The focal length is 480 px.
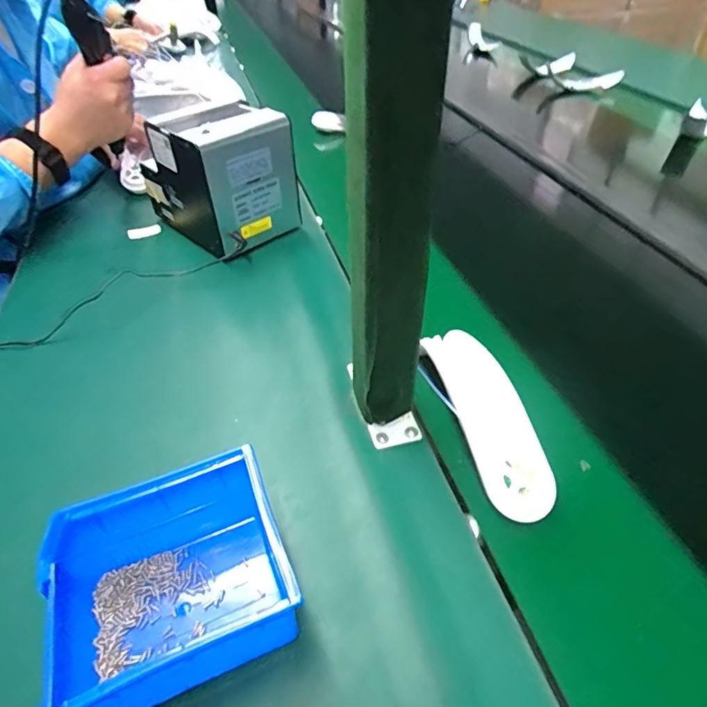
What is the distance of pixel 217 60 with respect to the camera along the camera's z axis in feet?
3.94

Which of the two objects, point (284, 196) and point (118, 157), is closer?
point (284, 196)

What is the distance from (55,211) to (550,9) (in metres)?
2.21

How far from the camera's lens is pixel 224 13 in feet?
7.20

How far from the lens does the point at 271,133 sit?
0.55m

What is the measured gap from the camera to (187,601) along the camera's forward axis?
0.30 meters

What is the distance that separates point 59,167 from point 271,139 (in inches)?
11.53

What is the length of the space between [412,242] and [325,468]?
0.621ft

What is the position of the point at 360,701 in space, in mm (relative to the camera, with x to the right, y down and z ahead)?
(4, 193, 266)

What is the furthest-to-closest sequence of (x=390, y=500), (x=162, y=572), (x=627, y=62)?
1. (x=627, y=62)
2. (x=390, y=500)
3. (x=162, y=572)

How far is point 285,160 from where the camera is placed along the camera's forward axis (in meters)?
0.58

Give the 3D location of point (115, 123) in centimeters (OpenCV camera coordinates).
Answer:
(-31.4, -30.3, 63.2)

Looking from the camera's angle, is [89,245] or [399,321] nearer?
[399,321]

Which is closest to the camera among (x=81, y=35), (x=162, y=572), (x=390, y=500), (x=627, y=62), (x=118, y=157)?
(x=162, y=572)

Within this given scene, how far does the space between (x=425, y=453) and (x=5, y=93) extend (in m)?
0.71

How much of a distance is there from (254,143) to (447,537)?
455mm

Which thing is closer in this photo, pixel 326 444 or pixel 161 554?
pixel 161 554

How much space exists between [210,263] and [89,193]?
0.34 meters

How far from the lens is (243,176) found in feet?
1.80

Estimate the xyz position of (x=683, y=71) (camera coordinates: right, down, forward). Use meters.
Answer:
(1.291, -1.104, 1.871)

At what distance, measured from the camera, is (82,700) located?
8.39 inches

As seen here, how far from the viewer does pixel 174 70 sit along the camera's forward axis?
1.16 meters

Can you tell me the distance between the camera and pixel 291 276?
0.58 meters
